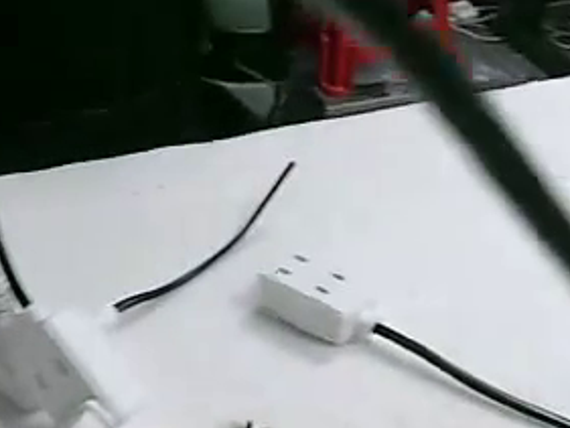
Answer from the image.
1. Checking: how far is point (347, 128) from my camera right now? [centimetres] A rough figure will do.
56
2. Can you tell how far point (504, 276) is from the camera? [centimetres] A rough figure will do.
44
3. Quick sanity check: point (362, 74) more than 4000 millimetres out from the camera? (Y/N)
N
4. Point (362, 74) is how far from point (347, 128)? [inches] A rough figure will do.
65
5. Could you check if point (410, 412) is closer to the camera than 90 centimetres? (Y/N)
Y
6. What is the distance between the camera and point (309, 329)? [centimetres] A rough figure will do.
40
